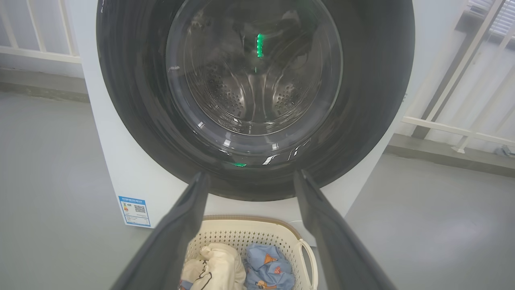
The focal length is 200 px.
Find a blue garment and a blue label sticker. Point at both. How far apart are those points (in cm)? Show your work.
Blue garment: at (267, 264), depth: about 45.8 cm
Blue label sticker: at (133, 204), depth: about 50.3 cm
Difference across the image: about 36.5 cm
Depth difference = 50.3 - 45.8 = 4.5 cm
Distance = sqrt(difference across the image^2 + depth difference^2) = sqrt(36.5^2 + 4.5^2) = 36.8 cm
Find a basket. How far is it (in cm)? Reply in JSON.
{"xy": [236, 230], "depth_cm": 51.2}
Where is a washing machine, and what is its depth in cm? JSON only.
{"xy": [249, 90], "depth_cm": 39.0}
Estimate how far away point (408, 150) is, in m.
1.308
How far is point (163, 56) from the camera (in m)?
0.319
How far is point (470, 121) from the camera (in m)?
1.295
